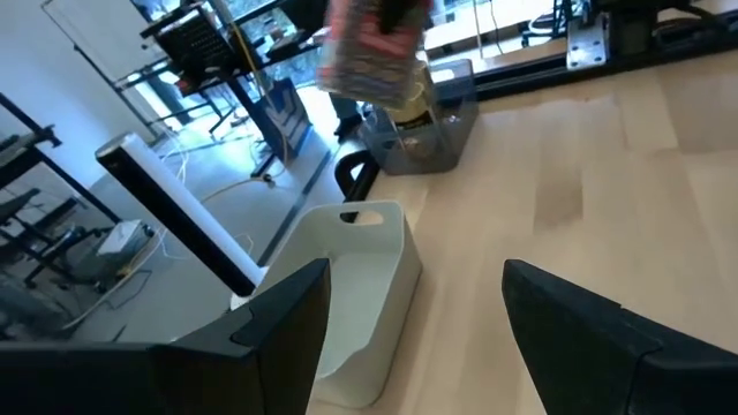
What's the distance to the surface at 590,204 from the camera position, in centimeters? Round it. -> 39 centimeters
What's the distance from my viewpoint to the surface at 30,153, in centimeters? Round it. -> 245 centimeters
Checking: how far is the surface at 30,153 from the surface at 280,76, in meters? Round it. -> 1.75 meters
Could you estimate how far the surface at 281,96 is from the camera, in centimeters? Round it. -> 286 centimeters
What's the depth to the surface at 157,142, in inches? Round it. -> 170 inches
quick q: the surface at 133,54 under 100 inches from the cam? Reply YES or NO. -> NO
